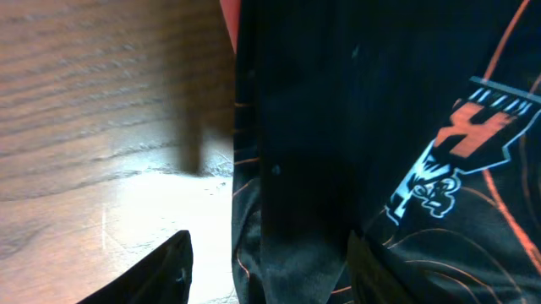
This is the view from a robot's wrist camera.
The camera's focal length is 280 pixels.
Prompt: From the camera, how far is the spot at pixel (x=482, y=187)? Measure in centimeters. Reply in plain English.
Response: Around 12.8 cm.

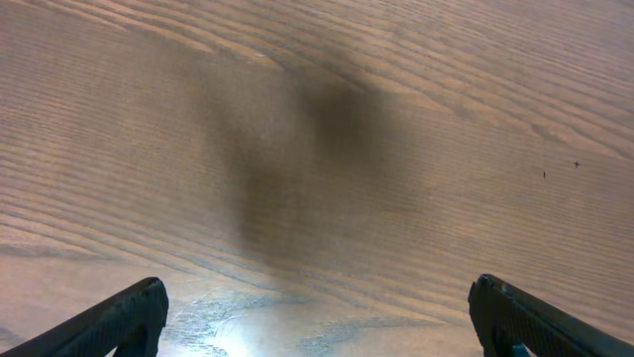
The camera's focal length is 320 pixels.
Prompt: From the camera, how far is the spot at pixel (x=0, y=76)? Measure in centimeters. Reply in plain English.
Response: Around 24.8 cm.

